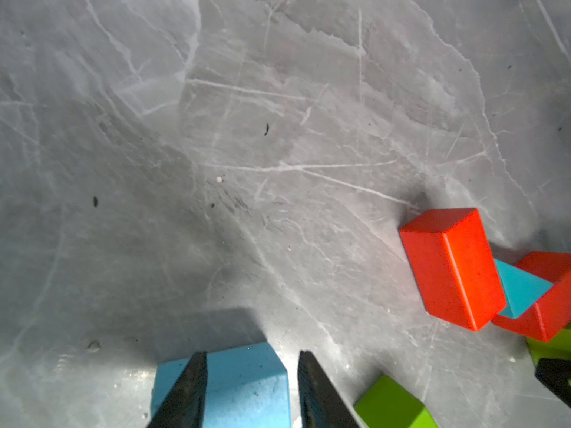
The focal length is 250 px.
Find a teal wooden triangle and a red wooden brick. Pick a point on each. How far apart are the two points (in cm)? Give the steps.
Teal wooden triangle: pixel (524, 288), depth ≈ 15.0 cm
Red wooden brick: pixel (445, 241), depth ≈ 13.3 cm
Gap across the image ≈ 6.6 cm
Depth gap = 15.0 − 13.3 = 1.7 cm
Straight-line distance = √(gap across the image² + depth gap²) = √(6.6² + 1.7²) = 6.8 cm
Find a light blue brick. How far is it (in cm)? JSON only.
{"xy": [247, 408], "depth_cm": 9.8}
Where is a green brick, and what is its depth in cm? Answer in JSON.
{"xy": [393, 412], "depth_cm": 13.7}
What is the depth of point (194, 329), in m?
0.126
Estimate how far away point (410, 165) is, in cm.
16.1
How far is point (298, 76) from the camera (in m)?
0.139
